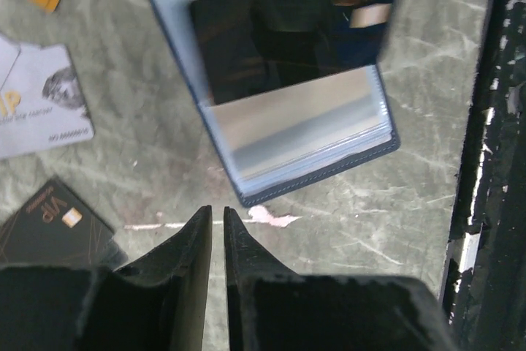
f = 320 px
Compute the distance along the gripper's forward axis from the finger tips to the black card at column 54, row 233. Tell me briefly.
20 mm more.
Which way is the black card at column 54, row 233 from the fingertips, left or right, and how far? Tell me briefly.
Probably 110 mm to the left.
